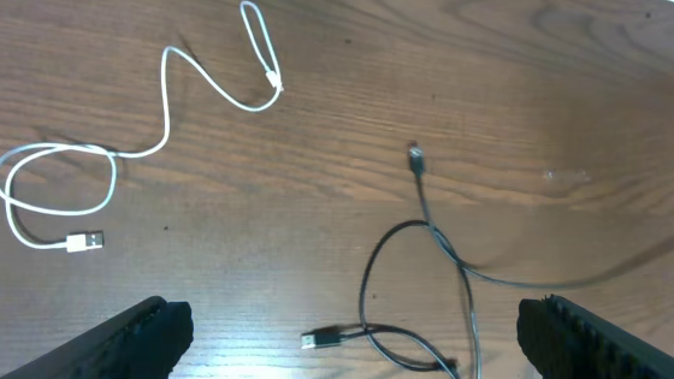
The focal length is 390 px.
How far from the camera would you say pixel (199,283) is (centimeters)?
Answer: ~38.0 centimeters
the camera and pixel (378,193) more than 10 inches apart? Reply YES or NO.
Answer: YES
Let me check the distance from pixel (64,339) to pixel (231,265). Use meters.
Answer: ~0.149 meters
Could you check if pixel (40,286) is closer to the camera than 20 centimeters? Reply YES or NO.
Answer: NO
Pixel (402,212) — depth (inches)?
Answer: ~17.5 inches
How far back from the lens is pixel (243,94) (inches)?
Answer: ~15.9 inches
